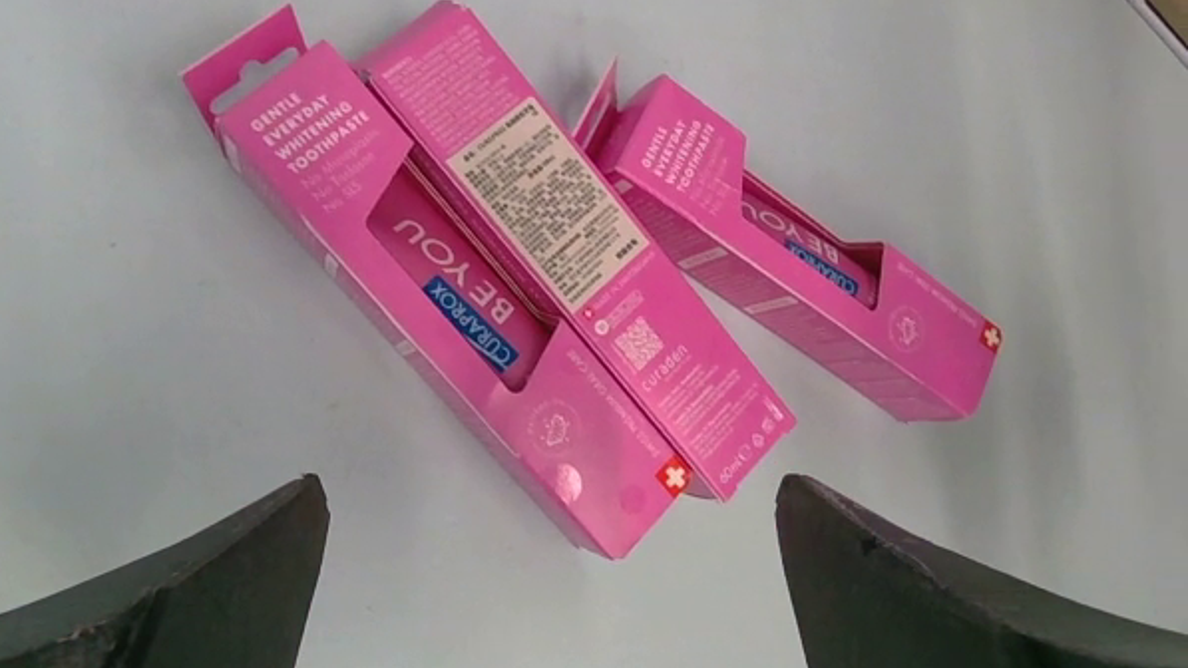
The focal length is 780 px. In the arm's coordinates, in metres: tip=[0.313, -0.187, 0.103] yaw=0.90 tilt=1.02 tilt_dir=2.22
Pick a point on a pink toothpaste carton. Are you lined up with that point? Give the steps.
Pink toothpaste carton: pixel (500, 158)
Going straight down, the gripper lands at: (439, 487)
Offset right in the picture ≈ 0.008 m
Offset up in the picture ≈ 0.091 m
Picture right, in the arm's axes = (cos(yaw), sin(yaw)) = (cos(0.90), sin(0.90)) = (0.622, 0.783)
Picture up, in the arm's axes = (-sin(yaw), cos(yaw)) = (-0.783, 0.622)
Move = offset right · picture right + offset up · picture up = 0.008 · (0.622, 0.783) + 0.091 · (-0.783, 0.622) = (-0.066, 0.063) m
Goal = tip + move = (0.313, -0.187) + (-0.066, 0.063) = (0.247, -0.124) m
Distance to move = √((-0.066)² + 0.063²) = 0.091 m
Lined up (within 0.02 m)? 0.091 ≥ 0.02, so no
